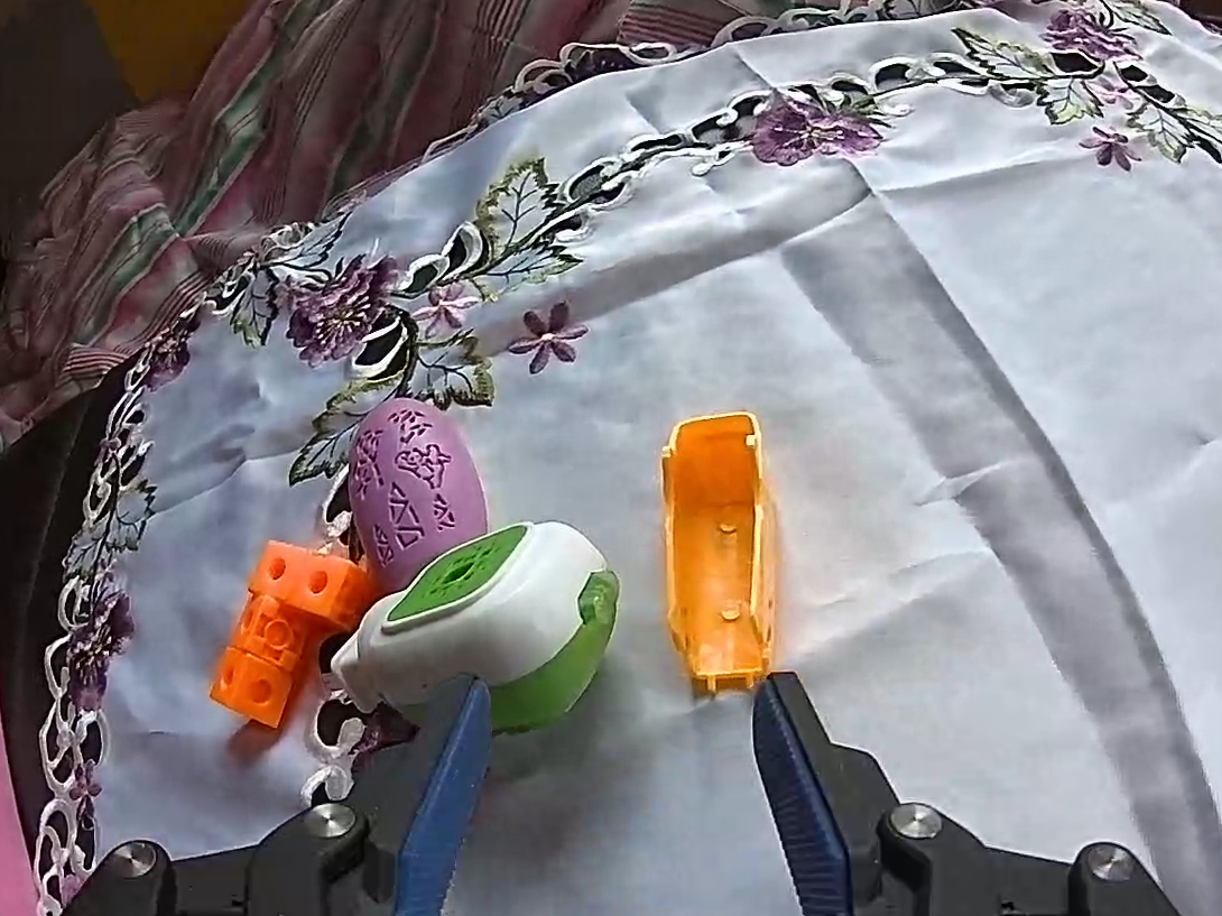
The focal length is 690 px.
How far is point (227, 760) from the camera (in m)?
0.197
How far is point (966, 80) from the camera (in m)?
0.260
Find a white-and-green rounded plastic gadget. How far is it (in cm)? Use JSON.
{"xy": [491, 623], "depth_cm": 14.1}
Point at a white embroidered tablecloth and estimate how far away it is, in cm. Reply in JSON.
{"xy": [1029, 394], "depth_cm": 17.9}
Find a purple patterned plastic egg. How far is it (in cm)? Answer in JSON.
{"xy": [415, 486], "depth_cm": 20.1}
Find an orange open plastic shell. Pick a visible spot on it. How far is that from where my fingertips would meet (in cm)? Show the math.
Where the fingertips would meet: pixel (626, 692), depth ≈ 12.9 cm
Orange open plastic shell: pixel (718, 556), depth ≈ 17.3 cm
Forward = object depth - fingertip depth = 17.3 - 12.9 = 4.4 cm
Right of the fingertips ≈ 2.4 cm
Down from the fingertips ≈ -2.3 cm
Straight-line distance = √(forward² + right² + down²) = √(4.4² + 2.4² + (-2.3)²) = 5.5 cm
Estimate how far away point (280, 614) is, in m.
0.203
